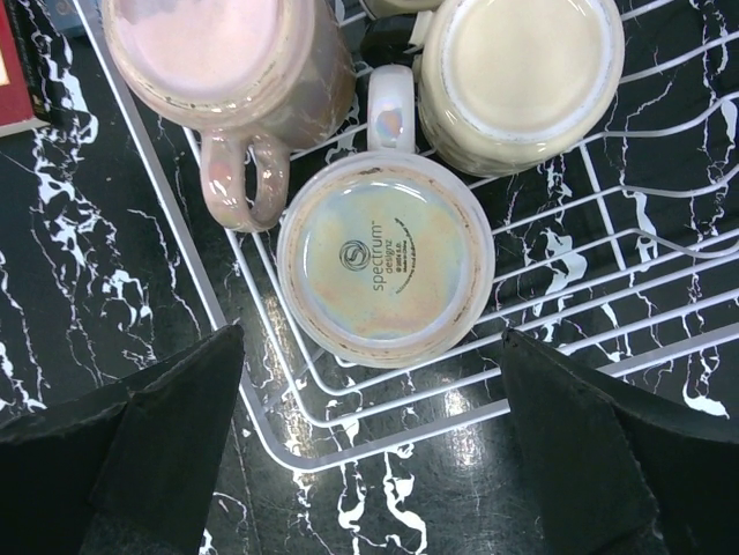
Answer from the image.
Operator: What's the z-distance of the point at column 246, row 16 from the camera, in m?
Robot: 0.163
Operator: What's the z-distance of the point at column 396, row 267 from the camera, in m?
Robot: 0.172
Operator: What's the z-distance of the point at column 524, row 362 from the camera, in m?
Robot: 0.126
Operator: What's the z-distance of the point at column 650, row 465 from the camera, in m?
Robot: 0.069
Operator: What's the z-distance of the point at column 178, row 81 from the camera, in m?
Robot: 0.169
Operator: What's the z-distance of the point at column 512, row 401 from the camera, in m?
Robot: 0.137
